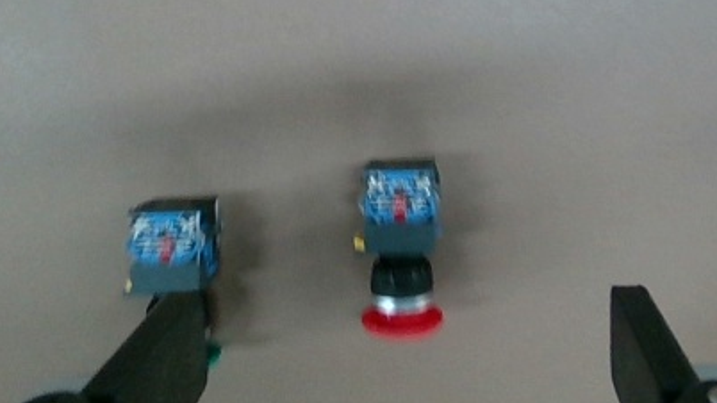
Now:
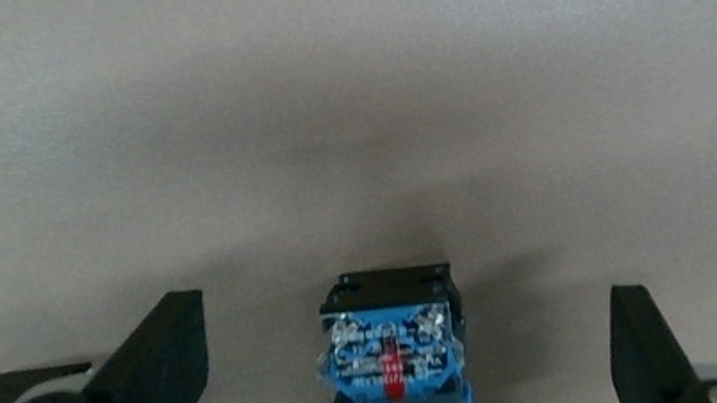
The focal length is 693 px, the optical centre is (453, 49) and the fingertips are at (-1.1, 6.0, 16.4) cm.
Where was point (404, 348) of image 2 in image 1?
[407, 194]
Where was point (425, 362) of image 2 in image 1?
[417, 203]
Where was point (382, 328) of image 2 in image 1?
[396, 183]
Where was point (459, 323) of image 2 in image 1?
[438, 188]
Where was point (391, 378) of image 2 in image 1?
[398, 211]
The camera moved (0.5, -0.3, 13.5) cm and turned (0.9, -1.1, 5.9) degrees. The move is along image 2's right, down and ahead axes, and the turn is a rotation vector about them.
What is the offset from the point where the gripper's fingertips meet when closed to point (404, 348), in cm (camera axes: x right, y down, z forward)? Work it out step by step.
Match in image 1: (407, 194)
Lens distortion: small
Corrected for the turn = (407, 194) rotated by (-0.9, 1.1, -5.9) degrees = (436, 209)
Parallax in y = 209 - 348 = -139 px
Pixels from centre = 209 - 49 = 160 px
Depth = (focal length × move down - pixels from centre × move ahead) / parallax = (693 × (-0.3) - 160 × 13.5) / (-139) = (-207.9 - 2160) / (-139) = -2367.9 / (-139) = 17.0 cm
Right of the camera = (x - centre x) × depth / focal length = (404 - 453) × 17.0 / 693 = -1.2 cm
Down from the camera = (y - centre y) × depth / focal length = (348 - 49) × 17.0 / 693 = 7.3 cm
Offset = (right, down, depth) - fingertips = (-1.2, 7.3, 17.0) - (-1.1, 6.0, 16.4) = (-0.1, 1.3, 0.6) cm
If I closed now, would that point be between the fingertips? maybe
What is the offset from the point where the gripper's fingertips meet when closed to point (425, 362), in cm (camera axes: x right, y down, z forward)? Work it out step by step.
Match in image 1: (417, 203)
Lens distortion: small
Corrected for the turn = (417, 203) rotated by (-0.9, 1.1, -5.9) degrees = (447, 217)
Parallax in y = 217 - 362 = -145 px
Pixels from centre = 217 - 49 = 168 px
Depth = (focal length × move down - pixels from centre × move ahead) / parallax = (693 × (-0.3) - 168 × 13.5) / (-145) = (-207.9 - 2268) / (-145) = -2475.9 / (-145) = 17.1 cm
Right of the camera = (x - centre x) × depth / focal length = (425 - 453) × 17.1 / 693 = -0.7 cm
Down from the camera = (y - centre y) × depth / focal length = (362 - 49) × 17.1 / 693 = 7.7 cm
Offset = (right, down, depth) - fingertips = (-0.7, 7.7, 17.1) - (-1.1, 6.0, 16.4) = (0.4, 1.7, 0.7) cm
If I closed now, would that point be between the fingertips? no
